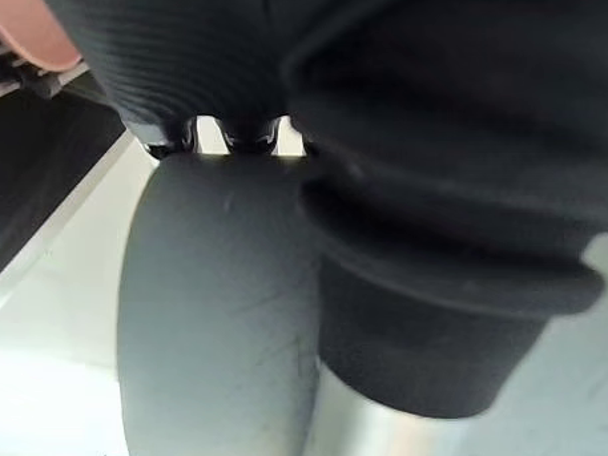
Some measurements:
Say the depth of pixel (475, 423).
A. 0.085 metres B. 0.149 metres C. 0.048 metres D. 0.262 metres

A. 0.085 metres

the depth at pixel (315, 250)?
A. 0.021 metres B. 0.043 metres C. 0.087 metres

C. 0.087 metres

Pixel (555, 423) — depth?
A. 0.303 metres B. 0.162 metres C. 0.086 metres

C. 0.086 metres

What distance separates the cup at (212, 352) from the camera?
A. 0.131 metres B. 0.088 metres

B. 0.088 metres

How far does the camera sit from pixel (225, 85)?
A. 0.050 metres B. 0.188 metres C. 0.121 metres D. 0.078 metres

D. 0.078 metres

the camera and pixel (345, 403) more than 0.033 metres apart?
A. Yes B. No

A. Yes

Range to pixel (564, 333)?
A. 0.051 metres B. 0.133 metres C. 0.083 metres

C. 0.083 metres

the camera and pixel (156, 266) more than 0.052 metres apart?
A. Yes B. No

A. Yes

